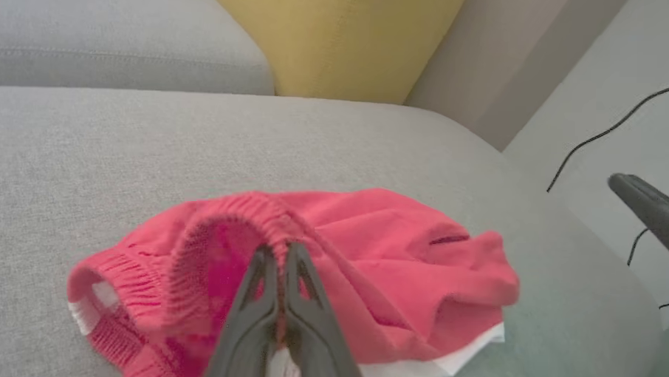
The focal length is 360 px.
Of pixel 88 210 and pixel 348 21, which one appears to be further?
pixel 348 21

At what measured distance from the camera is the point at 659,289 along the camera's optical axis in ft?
2.54

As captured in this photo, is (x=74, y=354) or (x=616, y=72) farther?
(x=616, y=72)

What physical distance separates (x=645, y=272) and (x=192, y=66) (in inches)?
37.67

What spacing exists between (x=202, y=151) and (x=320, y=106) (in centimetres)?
23.9

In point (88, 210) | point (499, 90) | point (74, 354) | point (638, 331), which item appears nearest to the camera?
point (74, 354)

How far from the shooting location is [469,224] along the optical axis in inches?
16.39

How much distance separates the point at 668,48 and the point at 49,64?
1077 millimetres

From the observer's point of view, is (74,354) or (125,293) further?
(74,354)

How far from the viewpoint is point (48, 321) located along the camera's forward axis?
158 millimetres

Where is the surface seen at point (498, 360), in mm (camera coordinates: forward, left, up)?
(291, -129, -136)

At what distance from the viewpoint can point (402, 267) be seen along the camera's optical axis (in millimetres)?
241

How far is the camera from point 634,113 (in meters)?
0.83

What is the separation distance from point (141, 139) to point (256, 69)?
1.347 feet

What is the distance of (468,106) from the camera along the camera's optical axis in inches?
32.66

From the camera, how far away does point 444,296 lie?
0.24m

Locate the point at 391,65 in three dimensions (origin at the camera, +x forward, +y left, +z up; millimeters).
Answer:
(769, -111, 244)

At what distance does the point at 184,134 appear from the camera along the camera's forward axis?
326mm

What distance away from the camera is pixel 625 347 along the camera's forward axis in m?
0.41

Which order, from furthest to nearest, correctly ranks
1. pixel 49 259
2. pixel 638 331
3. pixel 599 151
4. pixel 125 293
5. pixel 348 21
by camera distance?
pixel 599 151 > pixel 348 21 > pixel 638 331 > pixel 49 259 > pixel 125 293

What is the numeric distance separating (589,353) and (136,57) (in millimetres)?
656

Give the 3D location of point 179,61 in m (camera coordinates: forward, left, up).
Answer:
(0.551, 0.241, 0.199)

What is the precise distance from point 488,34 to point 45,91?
76.9 centimetres
